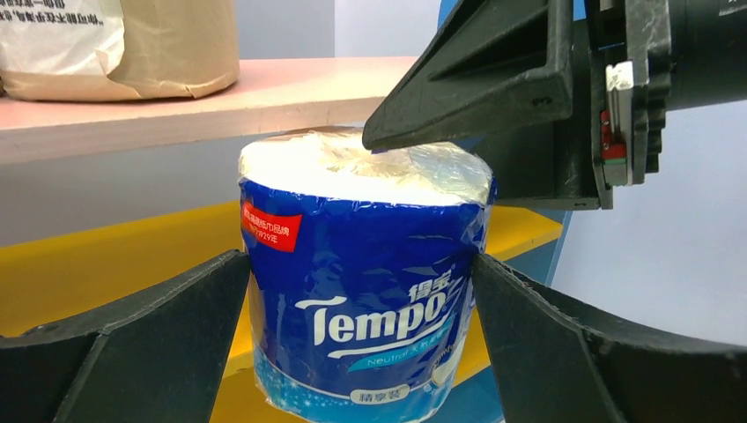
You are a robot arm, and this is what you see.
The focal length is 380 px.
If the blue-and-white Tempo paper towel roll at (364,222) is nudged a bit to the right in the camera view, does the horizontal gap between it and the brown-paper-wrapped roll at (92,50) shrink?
no

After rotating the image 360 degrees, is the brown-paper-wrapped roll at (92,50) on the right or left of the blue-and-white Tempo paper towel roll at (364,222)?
left

